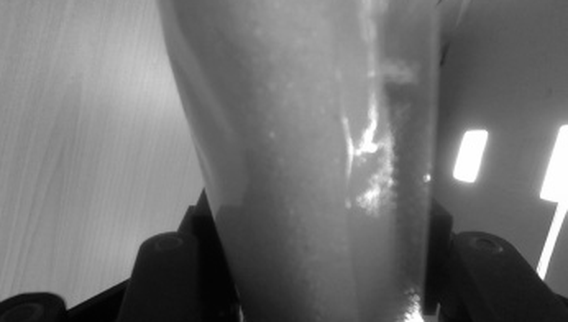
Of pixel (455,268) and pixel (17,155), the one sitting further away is pixel (17,155).
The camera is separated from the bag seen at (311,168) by 6.6 centimeters.
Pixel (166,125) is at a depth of 35.5 centimeters.
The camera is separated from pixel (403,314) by 7.5 centimeters.
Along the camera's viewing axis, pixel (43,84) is 18.9 centimeters out.
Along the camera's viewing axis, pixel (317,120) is 6.5 centimeters out.
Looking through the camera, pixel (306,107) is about 6.4 centimeters away.
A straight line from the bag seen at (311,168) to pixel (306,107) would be 1.1 centimeters long.
